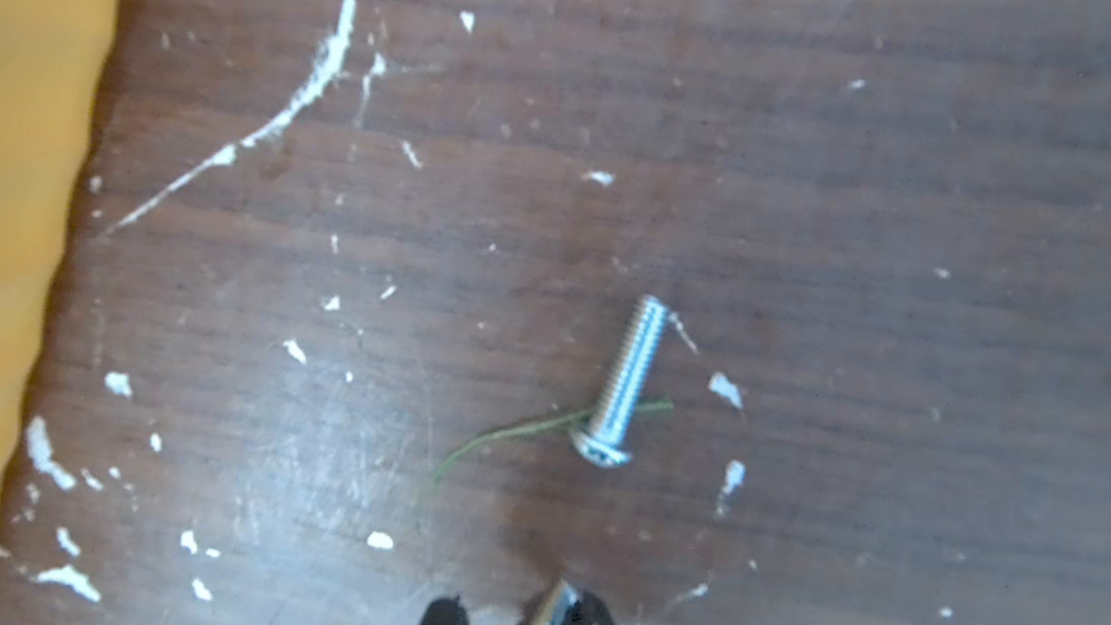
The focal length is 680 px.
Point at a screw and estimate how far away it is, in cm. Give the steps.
Position in the image: (594, 439)
Edge pixels: (591, 462), (669, 311)
Size in the image = sqrt((669 - 591)^2 + (462 - 311)^2) = 170 px
True size ≈ 2.3 cm
Depth = focal length * true size / size in the image = 680 * 2.3 / 170 = 9.2 cm
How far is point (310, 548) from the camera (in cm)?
11.3
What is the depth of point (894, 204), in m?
0.095
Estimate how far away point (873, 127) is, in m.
0.094
